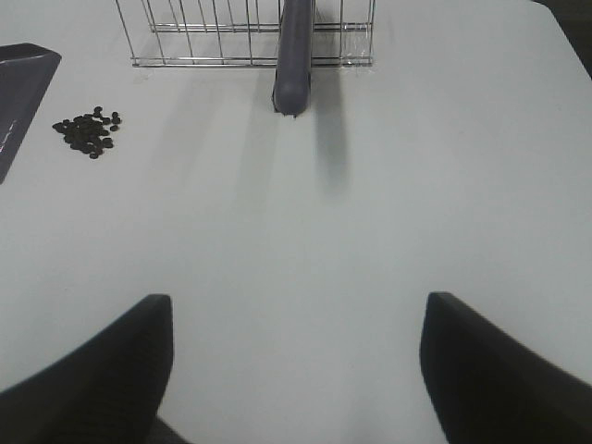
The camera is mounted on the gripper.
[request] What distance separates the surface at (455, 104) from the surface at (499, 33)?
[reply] 0.163 metres
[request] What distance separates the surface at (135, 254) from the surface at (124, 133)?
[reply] 0.162 metres
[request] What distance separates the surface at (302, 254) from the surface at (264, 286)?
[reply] 0.044 metres
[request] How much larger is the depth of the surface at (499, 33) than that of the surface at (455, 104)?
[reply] 0.086 metres
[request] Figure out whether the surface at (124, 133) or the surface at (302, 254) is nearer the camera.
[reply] the surface at (302, 254)
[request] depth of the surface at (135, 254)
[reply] 0.403 metres
